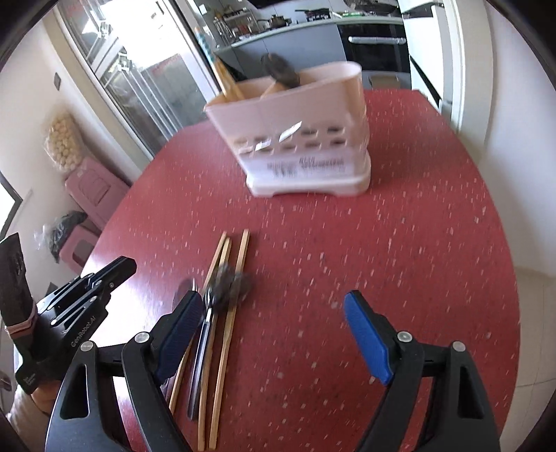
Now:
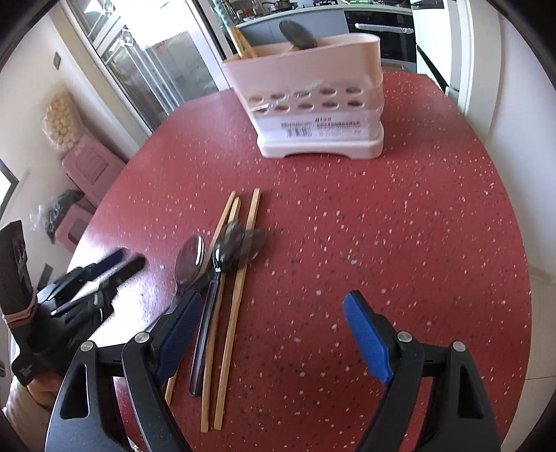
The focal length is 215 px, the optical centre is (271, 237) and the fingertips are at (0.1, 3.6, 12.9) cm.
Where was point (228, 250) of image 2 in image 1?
[219, 292]
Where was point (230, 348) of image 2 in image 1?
[222, 380]
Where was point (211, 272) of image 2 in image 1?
[204, 313]
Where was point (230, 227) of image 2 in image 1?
[221, 270]
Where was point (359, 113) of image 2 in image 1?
[342, 152]
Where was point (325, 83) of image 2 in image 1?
[307, 124]
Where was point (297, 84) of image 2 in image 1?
[279, 127]
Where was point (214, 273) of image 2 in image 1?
[207, 314]
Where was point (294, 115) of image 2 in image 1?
[278, 156]
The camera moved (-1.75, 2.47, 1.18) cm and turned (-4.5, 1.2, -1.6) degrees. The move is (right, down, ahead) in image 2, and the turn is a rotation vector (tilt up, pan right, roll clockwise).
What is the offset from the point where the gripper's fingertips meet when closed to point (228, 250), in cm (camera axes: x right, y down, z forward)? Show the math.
Same point in image 1: (219, 292)
Lens distortion: too large to triangulate
Depth by eye ≈ 18.6 cm
Right of the camera ≈ -3.9 cm
Down from the camera ≈ 1.1 cm
Offset = (right, down, depth) - fingertips = (-3.9, 1.1, 18.6) - (0.1, 3.6, 12.9) = (-4.0, -2.5, 5.7) cm
Would closing now pinch that exact spot? no
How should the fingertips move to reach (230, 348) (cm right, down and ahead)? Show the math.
Same point in image 1: (222, 380)
Lens distortion: too large to triangulate
Depth by eye ≈ 15.0 cm
Right of the camera ≈ -3.3 cm
Down from the camera ≈ 8.7 cm
Offset = (right, down, depth) - fingertips = (-3.3, 8.7, 15.0) - (0.1, 3.6, 12.9) = (-3.4, 5.1, 2.1) cm
Would closing now pinch that exact spot? no
